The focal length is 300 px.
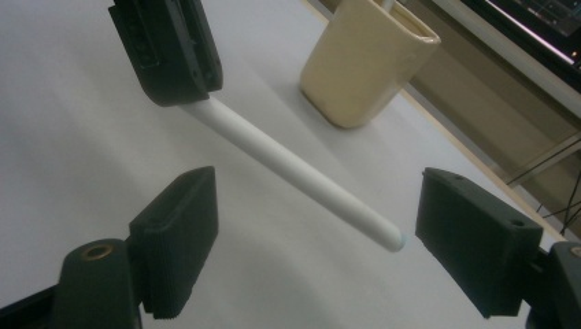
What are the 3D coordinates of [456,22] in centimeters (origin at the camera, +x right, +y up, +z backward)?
(78.8, 67.0, -139.5)

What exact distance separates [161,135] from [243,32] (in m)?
0.208

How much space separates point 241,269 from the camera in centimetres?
16.8

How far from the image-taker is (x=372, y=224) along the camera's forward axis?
14.1 centimetres

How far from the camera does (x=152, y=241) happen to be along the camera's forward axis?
0.206 feet

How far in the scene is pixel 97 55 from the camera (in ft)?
0.728

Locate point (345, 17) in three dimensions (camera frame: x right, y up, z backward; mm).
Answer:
(49, 129, -260)

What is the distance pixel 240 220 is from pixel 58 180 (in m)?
0.099

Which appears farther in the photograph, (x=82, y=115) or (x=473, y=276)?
(x=82, y=115)

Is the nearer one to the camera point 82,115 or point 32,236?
point 32,236

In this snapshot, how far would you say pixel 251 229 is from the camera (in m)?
0.188

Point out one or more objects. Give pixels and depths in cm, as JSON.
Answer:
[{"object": "white stick", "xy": [295, 170], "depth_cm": 13.4}, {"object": "beige cup", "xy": [366, 62], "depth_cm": 26.0}]

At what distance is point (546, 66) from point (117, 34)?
1472mm

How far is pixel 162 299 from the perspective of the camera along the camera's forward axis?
6.6 cm

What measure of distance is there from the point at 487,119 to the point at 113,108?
1696mm

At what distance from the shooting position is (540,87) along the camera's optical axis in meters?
1.208

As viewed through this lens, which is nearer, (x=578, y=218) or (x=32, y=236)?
(x=32, y=236)

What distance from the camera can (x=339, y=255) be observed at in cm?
20.7
